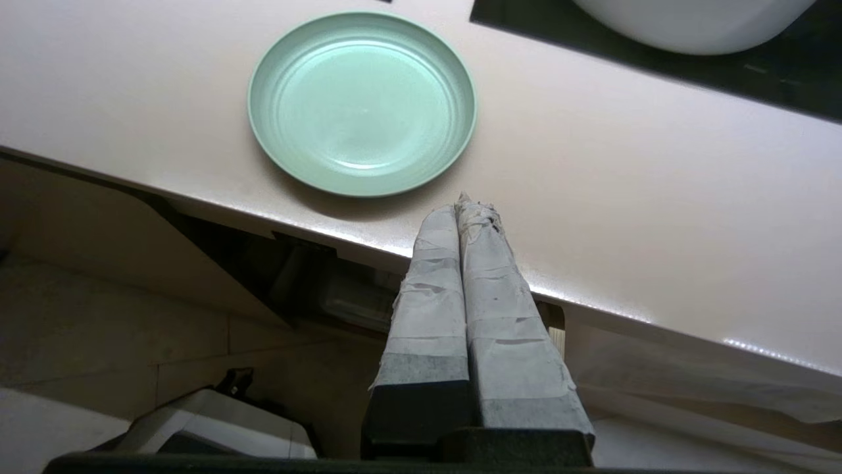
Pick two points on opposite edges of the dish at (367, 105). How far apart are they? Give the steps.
Physical size ≈ 20.2 cm
Edges: (247, 105), (476, 105)
Apparent size = 476 - 247 = 229 px
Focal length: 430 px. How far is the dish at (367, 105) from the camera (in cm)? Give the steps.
Distance = focal length * physical size / apparent size = 430 * 20.2 / 229 = 37.9 cm
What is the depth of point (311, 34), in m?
0.408
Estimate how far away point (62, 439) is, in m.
1.107
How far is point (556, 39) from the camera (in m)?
0.474
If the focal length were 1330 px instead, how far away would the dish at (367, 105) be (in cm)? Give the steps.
Distance = focal length * physical size / apparent size = 1330 * 20.2 / 229 = 117.3 cm
